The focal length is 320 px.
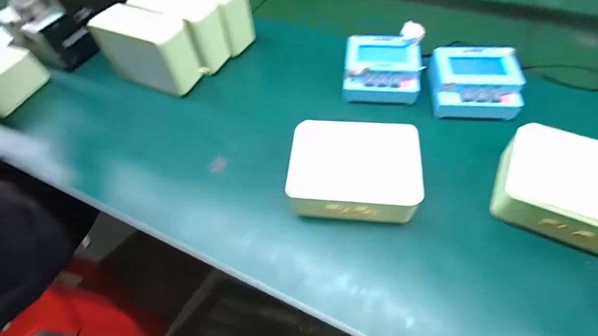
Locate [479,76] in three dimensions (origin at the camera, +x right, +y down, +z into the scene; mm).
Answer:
(242, -122, 431)

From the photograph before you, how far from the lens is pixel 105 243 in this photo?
1201 millimetres

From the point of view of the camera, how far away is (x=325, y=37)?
56.6cm

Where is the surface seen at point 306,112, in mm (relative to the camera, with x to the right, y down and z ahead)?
(12, -93, 541)

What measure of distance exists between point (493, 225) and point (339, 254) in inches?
6.91

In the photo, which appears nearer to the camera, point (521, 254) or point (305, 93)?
point (521, 254)

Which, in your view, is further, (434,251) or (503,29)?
(503,29)

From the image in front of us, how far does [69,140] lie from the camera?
553mm

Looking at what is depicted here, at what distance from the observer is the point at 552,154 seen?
13.78 inches

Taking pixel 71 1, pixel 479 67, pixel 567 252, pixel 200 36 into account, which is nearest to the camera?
pixel 567 252

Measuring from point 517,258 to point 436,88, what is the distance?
234 millimetres

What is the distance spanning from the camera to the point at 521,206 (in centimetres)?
32.9

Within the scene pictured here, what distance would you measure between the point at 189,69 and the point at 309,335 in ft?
2.669

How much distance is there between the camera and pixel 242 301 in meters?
1.005

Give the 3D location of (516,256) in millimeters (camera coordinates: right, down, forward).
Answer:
(240, 98, 356)

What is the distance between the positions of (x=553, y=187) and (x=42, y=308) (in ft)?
2.961

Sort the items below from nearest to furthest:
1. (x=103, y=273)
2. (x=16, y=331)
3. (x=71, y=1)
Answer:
1. (x=71, y=1)
2. (x=16, y=331)
3. (x=103, y=273)

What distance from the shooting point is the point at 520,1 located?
611mm

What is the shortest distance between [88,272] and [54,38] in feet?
2.938

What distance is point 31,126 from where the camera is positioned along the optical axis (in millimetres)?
540

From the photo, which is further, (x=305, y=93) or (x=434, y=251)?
(x=305, y=93)

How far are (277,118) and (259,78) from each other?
0.079m

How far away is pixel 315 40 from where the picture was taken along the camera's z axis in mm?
564
